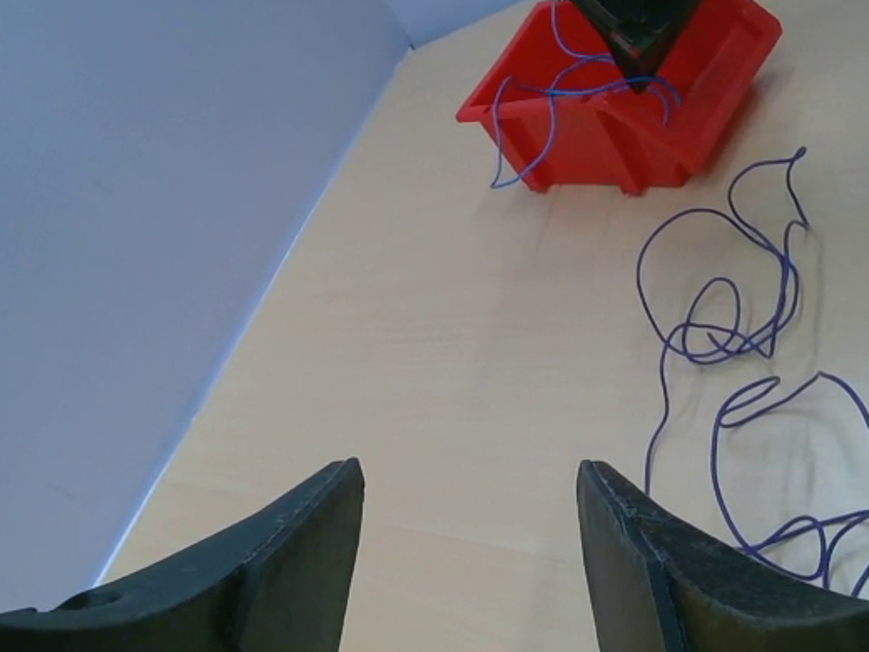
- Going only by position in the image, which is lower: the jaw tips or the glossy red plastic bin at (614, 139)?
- the jaw tips
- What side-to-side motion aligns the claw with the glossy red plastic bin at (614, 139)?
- 8.0 cm to the right
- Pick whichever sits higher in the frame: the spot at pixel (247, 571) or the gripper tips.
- the gripper tips
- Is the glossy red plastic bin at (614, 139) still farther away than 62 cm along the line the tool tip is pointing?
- no
